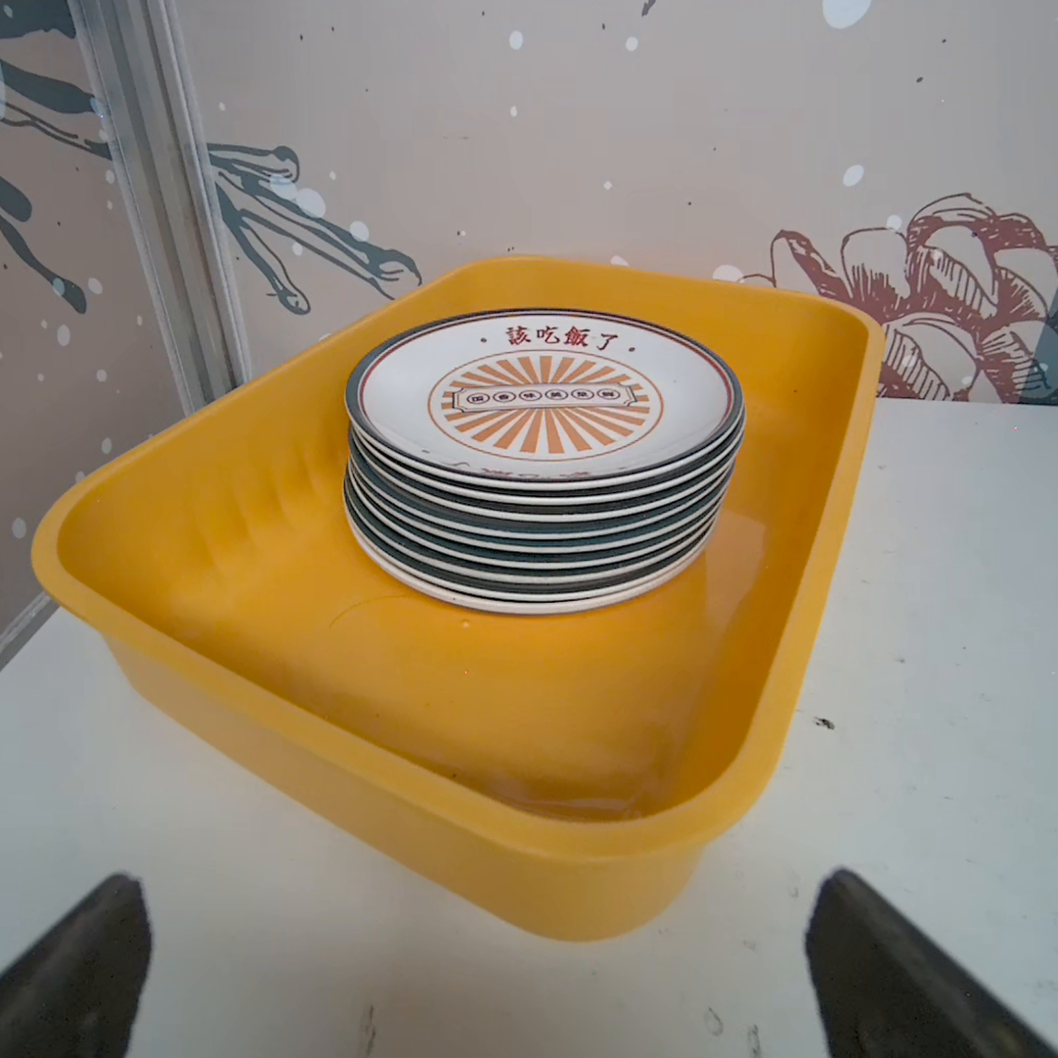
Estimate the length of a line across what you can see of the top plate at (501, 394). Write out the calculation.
Real size ≈ 17.6 cm
Opposite edges: (346, 395), (742, 395)
Apparent size = 742 - 346 = 396 px
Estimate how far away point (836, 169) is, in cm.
40.2
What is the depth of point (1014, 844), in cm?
21.0
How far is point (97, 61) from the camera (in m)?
0.399
